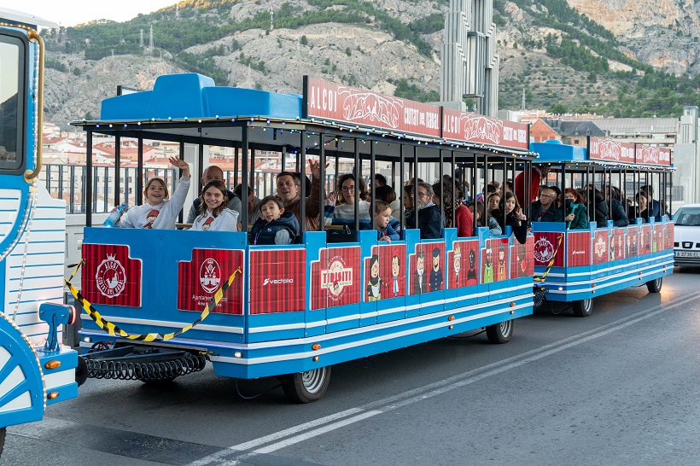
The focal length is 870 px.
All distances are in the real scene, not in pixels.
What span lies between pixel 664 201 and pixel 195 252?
1392cm

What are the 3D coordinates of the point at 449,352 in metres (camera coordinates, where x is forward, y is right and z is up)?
(10.54, 1.21, -1.46)

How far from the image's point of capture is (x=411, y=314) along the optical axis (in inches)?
356

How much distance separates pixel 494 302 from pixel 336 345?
3541 mm

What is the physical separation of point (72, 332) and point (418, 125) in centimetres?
465

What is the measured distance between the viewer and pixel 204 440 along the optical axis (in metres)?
6.46

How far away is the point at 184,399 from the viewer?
7848mm

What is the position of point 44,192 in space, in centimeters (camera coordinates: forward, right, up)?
(539, -189, 25)

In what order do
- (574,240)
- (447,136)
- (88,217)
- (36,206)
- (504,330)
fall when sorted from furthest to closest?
(574,240)
(504,330)
(447,136)
(88,217)
(36,206)

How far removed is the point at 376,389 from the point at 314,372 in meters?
0.85

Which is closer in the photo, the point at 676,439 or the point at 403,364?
the point at 676,439

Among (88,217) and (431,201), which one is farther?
(431,201)

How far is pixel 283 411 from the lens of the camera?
7.38 m

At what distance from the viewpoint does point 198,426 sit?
6.89m

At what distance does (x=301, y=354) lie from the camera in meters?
7.32

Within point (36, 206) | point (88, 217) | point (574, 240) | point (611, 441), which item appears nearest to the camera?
point (36, 206)

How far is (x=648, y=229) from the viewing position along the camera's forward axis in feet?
55.9

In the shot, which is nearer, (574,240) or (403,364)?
(403,364)

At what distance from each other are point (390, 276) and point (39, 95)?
14.1 ft

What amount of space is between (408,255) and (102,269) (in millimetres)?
3107

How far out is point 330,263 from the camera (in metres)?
7.74

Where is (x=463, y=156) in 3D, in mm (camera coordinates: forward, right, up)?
(11414, 1498, 1004)

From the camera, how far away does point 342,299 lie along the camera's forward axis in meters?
7.90
